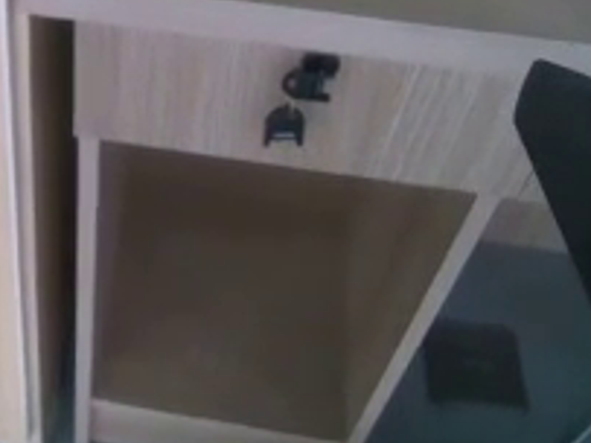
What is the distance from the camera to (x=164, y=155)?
1124 mm

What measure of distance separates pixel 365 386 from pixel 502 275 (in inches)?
14.84

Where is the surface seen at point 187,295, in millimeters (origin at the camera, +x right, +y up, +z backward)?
(-116, -81, -1032)

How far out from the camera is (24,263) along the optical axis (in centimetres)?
69.6

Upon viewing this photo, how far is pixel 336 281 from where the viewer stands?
3.552 feet

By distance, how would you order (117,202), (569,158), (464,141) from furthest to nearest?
(117,202) → (464,141) → (569,158)

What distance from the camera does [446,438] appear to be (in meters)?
1.128

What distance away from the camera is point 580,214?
130mm

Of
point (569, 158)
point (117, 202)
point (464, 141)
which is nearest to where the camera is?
point (569, 158)

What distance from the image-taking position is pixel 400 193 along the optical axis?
0.906 m

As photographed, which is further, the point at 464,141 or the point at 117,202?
the point at 117,202

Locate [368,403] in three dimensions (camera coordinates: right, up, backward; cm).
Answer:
(5.8, -16.0, -89.2)

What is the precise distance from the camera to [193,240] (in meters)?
1.072

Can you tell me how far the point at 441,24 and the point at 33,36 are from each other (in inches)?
8.81

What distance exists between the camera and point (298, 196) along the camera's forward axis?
1134 millimetres

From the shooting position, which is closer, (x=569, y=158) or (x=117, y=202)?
(x=569, y=158)

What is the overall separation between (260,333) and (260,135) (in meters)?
0.463

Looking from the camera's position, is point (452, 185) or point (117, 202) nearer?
point (452, 185)

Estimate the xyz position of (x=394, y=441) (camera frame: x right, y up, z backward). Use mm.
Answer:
(99, -238, -1115)

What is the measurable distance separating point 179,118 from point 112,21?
9.5cm

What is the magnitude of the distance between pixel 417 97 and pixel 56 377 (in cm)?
50.0

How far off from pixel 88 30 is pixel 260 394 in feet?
1.792

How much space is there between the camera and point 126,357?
980mm
